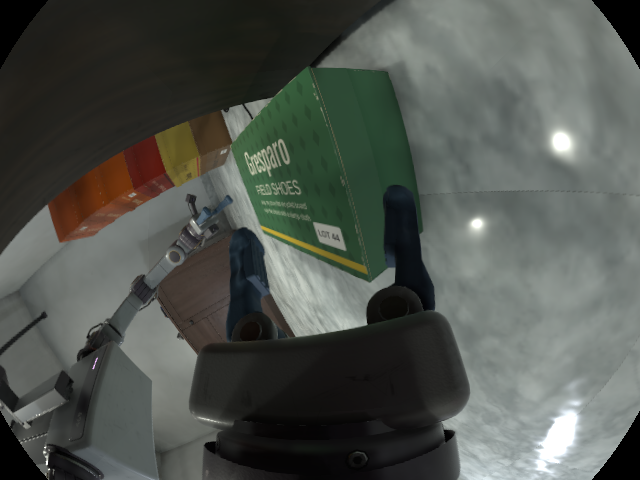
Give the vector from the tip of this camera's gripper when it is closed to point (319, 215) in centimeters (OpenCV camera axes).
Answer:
(0.0, -1.5, 10.9)

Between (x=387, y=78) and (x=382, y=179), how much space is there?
11.9 centimetres

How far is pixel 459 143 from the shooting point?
0.555 feet

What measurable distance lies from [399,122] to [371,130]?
0.050 meters

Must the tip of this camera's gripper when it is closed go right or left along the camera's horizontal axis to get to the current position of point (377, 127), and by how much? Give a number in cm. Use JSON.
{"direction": "right", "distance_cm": 5.6}

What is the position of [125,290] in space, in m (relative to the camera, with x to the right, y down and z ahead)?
(-1.793, 0.466, 1.412)

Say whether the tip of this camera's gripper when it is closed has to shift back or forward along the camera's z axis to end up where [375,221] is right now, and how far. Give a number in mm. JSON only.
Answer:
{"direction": "forward", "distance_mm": 78}

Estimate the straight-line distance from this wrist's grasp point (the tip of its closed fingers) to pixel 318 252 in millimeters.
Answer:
159

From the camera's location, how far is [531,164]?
4.59 inches

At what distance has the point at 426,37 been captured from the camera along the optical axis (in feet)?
0.416

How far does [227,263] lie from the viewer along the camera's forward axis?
5.004 feet

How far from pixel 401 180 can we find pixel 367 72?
121 mm

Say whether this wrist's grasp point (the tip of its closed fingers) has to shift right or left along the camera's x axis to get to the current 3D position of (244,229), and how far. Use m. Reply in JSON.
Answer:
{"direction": "left", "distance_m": 0.041}

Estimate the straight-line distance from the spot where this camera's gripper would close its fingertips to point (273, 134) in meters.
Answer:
0.162

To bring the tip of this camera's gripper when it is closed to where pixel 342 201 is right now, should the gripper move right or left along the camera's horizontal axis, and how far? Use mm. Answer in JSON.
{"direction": "right", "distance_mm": 20}

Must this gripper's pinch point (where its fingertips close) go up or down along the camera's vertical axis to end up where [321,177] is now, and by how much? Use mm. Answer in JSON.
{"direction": "up", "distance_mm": 46}

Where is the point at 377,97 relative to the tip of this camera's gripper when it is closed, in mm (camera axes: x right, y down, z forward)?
(58, -132, 59)

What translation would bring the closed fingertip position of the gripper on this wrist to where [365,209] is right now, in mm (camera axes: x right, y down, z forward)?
(41, -16, 68)

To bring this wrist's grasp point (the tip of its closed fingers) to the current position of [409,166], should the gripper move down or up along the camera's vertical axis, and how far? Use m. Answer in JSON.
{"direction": "up", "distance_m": 0.072}

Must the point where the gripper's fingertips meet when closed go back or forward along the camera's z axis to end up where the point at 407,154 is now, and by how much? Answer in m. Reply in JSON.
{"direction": "forward", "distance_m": 0.096}
